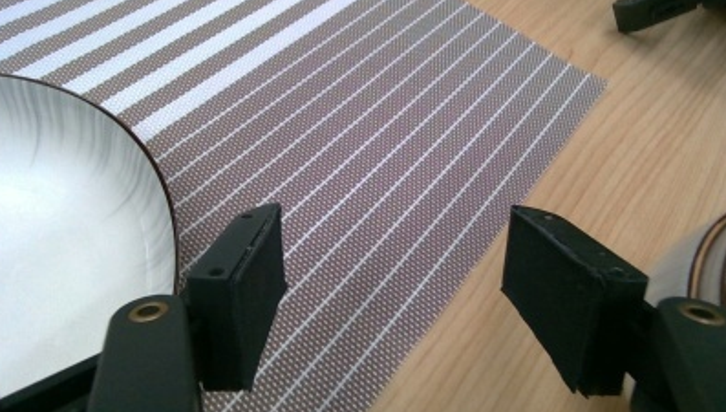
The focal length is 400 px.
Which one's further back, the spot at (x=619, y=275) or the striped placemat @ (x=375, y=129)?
The striped placemat @ (x=375, y=129)
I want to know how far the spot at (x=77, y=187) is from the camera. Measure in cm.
16.0 cm
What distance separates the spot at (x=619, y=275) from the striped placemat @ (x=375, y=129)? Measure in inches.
5.8 in
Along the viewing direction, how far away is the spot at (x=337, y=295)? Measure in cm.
16.2 cm
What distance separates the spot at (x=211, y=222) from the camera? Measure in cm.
16.9 cm
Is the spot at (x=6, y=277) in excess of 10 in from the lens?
No
